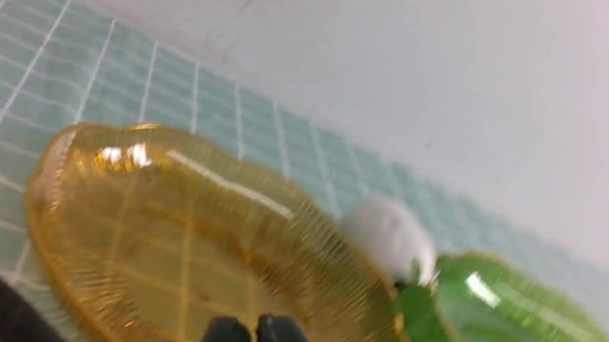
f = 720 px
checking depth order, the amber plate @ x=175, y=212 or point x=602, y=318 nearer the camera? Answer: The amber plate @ x=175, y=212
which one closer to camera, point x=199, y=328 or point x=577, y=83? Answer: Point x=199, y=328
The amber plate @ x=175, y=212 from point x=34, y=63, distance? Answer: 18.7 cm
